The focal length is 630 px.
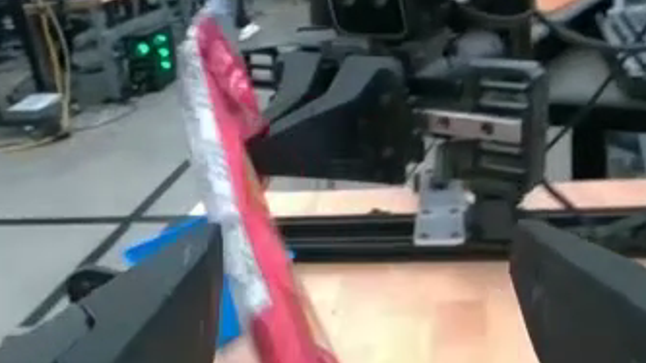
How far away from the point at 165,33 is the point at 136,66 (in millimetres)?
375

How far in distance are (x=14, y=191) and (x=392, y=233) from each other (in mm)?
3102

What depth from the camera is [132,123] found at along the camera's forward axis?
4.164 metres

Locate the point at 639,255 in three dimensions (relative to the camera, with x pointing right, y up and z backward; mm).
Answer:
(297, -68, -603)

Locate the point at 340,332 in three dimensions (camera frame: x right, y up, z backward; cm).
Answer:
(1.5, -13.1, -56.2)

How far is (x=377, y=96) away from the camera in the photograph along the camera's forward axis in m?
0.277

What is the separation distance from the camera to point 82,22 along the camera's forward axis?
14.782 ft

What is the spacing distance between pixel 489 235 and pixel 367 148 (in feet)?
1.253

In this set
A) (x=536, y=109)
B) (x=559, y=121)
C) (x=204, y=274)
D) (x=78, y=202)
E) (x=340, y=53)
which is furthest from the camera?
(x=78, y=202)

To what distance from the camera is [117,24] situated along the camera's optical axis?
479.1 centimetres

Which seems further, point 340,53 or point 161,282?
point 340,53

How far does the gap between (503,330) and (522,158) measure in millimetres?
302

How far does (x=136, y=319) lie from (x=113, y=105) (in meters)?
4.803

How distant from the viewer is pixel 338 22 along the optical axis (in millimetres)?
312

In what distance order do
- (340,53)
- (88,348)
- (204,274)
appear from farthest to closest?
(340,53), (204,274), (88,348)

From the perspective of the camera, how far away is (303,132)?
26.6 centimetres

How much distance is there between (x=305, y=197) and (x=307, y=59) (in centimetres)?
51.0

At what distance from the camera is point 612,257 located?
90 mm

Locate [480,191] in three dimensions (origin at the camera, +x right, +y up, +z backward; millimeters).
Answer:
(155, -9, -631)

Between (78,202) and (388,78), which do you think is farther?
(78,202)

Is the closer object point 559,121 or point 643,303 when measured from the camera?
point 643,303

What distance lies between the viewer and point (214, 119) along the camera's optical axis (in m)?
0.211

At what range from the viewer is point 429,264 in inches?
25.22
